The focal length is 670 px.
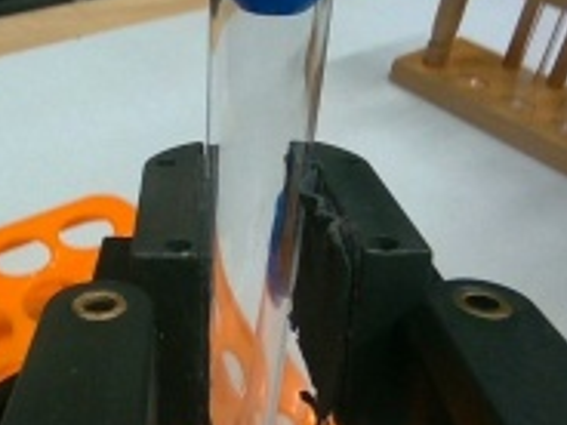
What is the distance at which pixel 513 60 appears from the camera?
419mm

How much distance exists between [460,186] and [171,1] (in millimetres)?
302

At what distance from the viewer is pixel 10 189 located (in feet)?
0.961

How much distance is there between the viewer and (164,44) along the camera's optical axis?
0.426m

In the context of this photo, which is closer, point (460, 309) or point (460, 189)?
point (460, 309)

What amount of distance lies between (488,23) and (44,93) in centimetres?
33.5

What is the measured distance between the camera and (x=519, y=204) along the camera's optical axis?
1.115ft

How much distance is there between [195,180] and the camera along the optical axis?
0.090 meters

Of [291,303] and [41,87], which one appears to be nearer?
[291,303]

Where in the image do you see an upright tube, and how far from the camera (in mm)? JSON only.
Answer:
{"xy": [266, 180], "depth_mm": 76}

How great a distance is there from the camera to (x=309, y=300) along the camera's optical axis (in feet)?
0.295

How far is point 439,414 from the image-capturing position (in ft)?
0.240

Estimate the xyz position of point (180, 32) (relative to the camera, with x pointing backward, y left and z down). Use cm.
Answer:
(-44.2, 7.0, -12.2)

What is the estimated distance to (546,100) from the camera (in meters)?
0.399

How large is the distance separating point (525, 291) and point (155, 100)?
0.210 meters

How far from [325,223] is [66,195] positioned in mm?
236

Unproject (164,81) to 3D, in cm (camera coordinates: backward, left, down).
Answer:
(-38.8, 7.1, -7.8)
